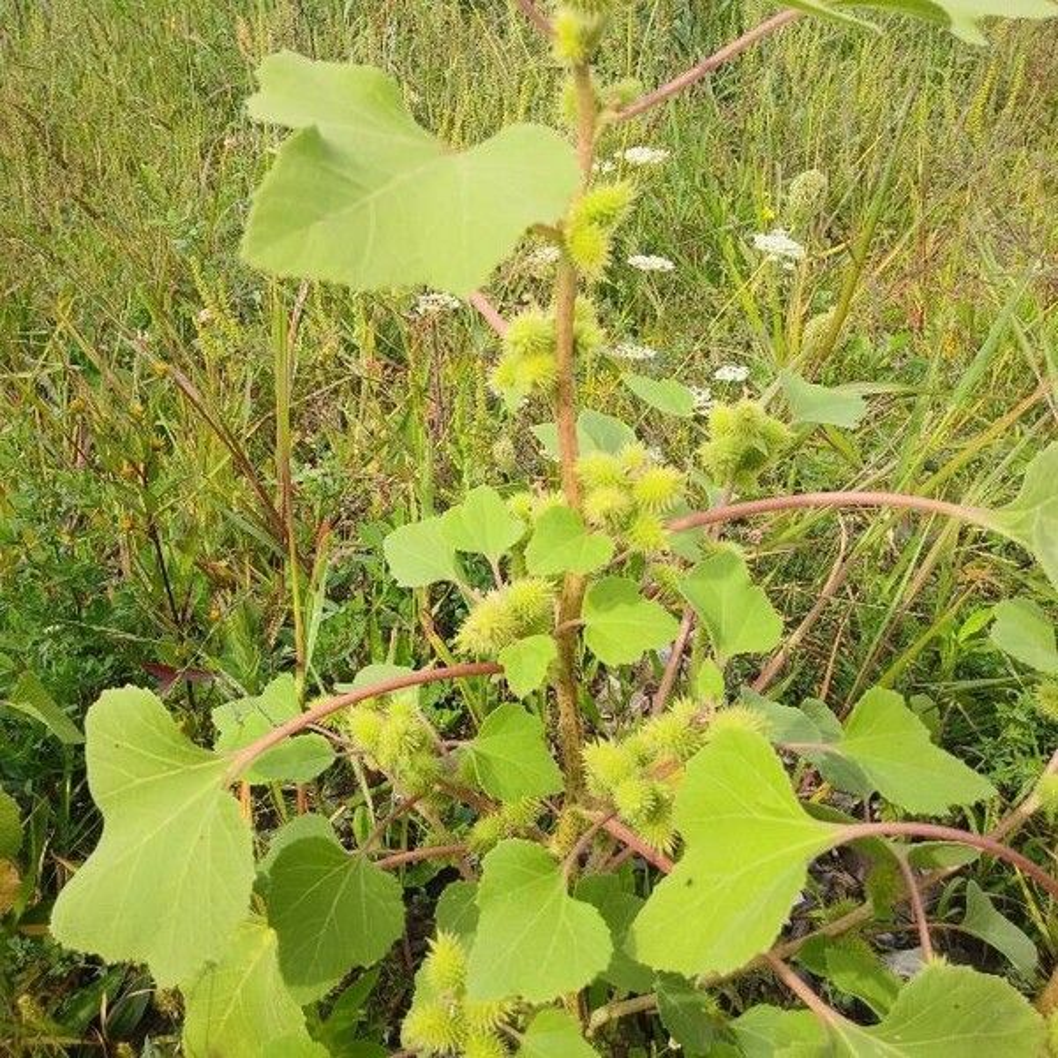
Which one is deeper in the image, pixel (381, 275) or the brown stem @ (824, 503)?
The farther one is the brown stem @ (824, 503).
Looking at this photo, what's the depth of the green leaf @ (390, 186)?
Maybe 0.544 meters.
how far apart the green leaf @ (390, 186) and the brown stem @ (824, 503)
That's roughly 0.238 meters.
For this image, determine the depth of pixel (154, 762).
0.701 meters, roughly.
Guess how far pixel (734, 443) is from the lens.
It's about 0.768 meters away.
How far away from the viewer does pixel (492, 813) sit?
It's roughly 0.795 meters from the lens.
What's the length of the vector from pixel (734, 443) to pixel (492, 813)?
They're about 0.203 meters apart.
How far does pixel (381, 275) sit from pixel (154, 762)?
Around 0.266 meters, point to point.
